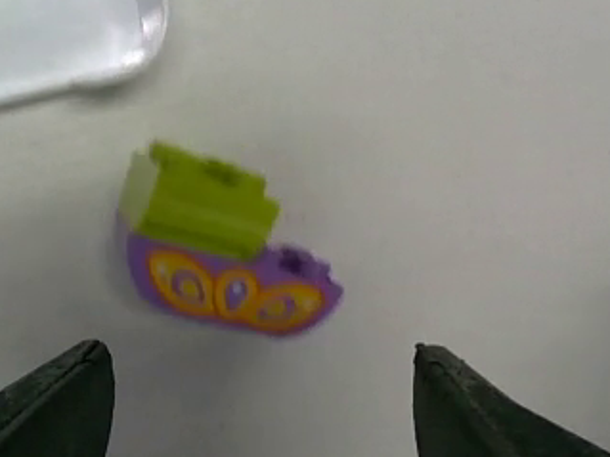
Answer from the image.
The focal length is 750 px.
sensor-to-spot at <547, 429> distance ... 0.098 m
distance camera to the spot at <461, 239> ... 0.264 m
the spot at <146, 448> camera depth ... 0.239 m
